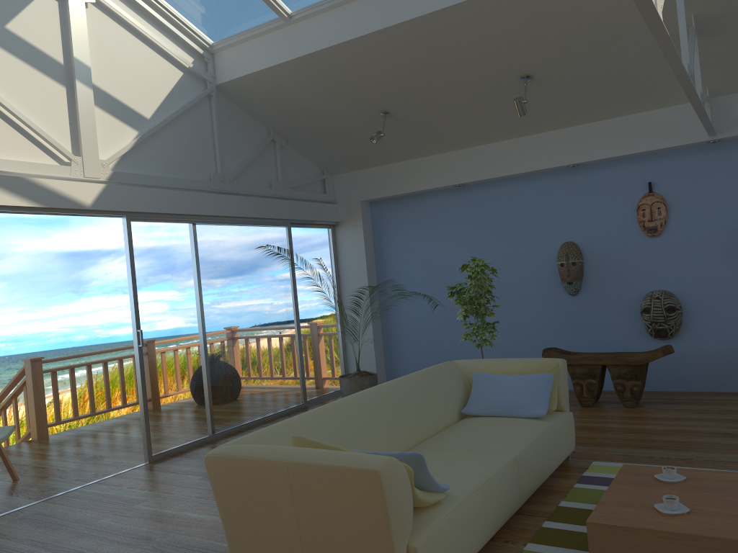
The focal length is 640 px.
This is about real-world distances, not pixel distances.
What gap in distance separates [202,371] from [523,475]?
3.28 meters

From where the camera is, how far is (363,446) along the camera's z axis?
3207 millimetres

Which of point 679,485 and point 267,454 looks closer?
point 267,454

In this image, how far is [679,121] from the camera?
5575 millimetres

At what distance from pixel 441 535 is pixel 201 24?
492cm

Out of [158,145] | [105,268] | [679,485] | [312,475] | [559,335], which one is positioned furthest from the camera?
[105,268]

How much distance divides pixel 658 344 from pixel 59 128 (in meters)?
5.39

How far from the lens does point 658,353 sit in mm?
5221

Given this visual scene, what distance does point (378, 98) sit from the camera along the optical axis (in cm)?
595

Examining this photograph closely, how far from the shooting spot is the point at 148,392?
5124 millimetres

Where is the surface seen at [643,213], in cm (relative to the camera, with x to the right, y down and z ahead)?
(254, -58, 591)

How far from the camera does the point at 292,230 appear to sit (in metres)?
6.94

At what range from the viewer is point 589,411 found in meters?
5.41

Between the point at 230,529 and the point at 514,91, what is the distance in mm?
4416

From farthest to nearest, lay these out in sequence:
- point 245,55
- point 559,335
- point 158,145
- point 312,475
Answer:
point 559,335 → point 245,55 → point 158,145 → point 312,475

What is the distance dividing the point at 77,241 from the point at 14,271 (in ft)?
3.60

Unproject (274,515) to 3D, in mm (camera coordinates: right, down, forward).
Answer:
(-371, 936, 2504)

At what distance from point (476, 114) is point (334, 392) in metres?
3.43

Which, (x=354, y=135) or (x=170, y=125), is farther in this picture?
(x=354, y=135)

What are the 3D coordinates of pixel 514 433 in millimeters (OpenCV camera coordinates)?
(812, 873, 3558)

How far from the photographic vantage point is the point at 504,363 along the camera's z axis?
4347mm

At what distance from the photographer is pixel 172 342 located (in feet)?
17.6

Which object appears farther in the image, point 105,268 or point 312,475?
point 105,268
